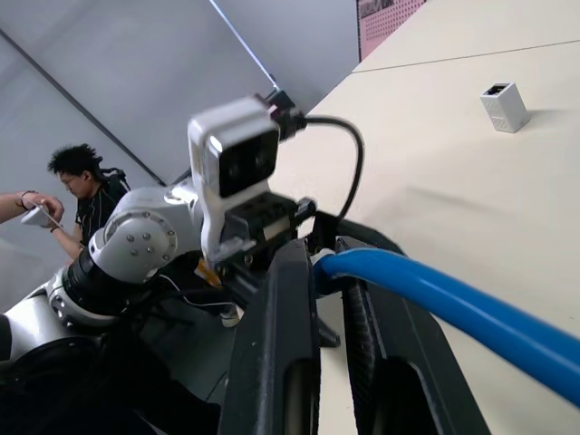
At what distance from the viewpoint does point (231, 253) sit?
0.21m

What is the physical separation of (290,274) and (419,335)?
0.089 feet

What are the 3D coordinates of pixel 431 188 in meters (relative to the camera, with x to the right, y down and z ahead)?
(0.118, -0.023, 0.288)

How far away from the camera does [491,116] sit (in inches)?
11.02

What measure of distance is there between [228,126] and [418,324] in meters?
0.14

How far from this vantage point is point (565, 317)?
0.530ft

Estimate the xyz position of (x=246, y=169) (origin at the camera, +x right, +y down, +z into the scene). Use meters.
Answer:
(-0.021, -0.026, 0.194)

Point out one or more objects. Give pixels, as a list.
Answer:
- blue cable [426, 294]
- person [82, 194]

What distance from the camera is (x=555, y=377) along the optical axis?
1.66 inches

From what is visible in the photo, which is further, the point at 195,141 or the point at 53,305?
the point at 53,305

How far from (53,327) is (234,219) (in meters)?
0.18

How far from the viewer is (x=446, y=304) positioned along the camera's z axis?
54mm

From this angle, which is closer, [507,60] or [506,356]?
[506,356]

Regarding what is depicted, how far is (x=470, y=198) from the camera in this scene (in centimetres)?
25.4

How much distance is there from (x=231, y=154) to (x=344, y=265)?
0.12m

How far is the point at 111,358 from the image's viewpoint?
0.31 m

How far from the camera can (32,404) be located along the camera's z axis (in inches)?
10.01

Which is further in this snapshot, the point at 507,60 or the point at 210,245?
the point at 507,60
